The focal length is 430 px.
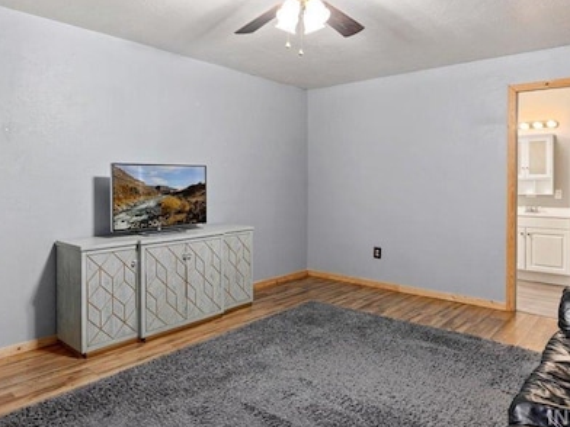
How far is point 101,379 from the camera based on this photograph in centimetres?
278

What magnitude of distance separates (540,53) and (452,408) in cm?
339

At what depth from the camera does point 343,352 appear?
3.31 m

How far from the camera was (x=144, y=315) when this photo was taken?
3.44m

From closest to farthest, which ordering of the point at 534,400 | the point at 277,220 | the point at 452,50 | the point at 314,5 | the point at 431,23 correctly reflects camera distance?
the point at 534,400
the point at 314,5
the point at 431,23
the point at 452,50
the point at 277,220

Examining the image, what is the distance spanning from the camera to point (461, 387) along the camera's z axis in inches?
110

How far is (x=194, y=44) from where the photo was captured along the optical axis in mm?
3774

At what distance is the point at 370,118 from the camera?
521 cm

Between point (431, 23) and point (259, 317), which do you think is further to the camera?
point (259, 317)

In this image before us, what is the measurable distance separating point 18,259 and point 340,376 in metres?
2.47

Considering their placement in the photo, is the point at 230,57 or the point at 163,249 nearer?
the point at 163,249

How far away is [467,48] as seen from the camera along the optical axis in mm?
3999

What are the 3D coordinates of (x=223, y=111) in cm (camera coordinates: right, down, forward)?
(-69, -114, 465)

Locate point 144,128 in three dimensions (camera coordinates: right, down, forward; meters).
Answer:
(-1.31, -0.80, 3.90)

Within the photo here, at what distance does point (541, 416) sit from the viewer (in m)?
1.65

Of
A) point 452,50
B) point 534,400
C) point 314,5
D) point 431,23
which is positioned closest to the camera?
point 534,400

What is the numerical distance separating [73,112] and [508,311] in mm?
4391

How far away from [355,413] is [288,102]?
3960 millimetres

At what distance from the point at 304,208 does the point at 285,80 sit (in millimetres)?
1707

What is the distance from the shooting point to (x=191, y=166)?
4045 mm

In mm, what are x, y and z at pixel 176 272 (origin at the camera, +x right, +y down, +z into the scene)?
(-933, 495, 3666)

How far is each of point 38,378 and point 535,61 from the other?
4.91 meters

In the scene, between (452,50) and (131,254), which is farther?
(452,50)
